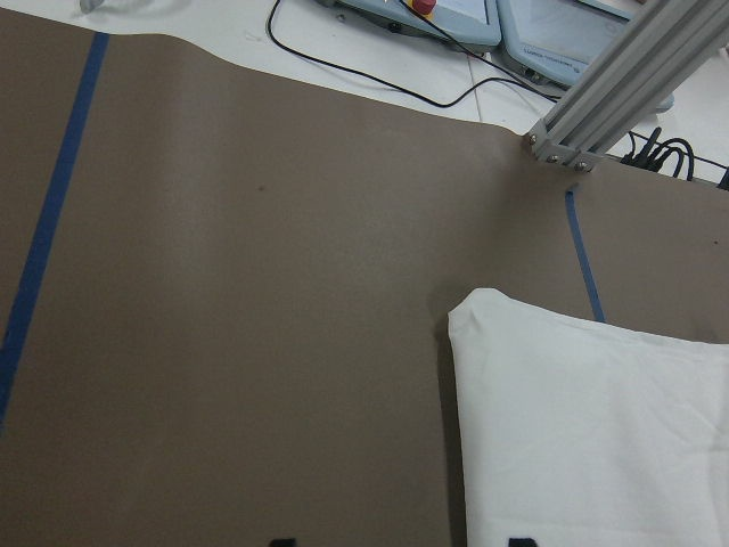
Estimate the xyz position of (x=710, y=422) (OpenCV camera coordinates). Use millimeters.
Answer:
(270, 114, 413)

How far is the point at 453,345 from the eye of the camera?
0.362 m

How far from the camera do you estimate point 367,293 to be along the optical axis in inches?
14.14

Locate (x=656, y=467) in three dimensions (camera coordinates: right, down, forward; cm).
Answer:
(20.6, 13.5, 37.3)

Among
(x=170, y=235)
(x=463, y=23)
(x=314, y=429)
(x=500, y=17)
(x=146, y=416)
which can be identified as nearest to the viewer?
(x=146, y=416)

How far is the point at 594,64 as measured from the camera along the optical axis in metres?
0.425

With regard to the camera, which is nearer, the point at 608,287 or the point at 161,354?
the point at 161,354

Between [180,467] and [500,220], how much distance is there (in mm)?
303

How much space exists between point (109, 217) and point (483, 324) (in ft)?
0.837

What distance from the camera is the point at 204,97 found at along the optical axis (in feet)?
1.279

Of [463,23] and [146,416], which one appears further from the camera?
[463,23]

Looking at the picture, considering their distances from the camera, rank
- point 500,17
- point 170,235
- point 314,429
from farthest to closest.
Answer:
point 500,17 → point 170,235 → point 314,429

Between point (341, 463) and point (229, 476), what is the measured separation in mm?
62

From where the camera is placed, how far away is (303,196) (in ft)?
1.243

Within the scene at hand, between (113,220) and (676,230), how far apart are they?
0.501m

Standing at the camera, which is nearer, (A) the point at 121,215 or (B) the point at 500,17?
(A) the point at 121,215

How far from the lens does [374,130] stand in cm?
43.6

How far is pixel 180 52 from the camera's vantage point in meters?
0.402

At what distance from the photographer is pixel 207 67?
15.91 inches

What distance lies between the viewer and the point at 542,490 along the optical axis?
33.3cm

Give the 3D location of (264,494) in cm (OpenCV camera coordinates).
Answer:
(-5.2, 11.4, 27.7)

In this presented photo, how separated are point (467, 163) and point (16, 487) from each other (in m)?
0.383

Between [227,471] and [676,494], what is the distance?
1.008 feet
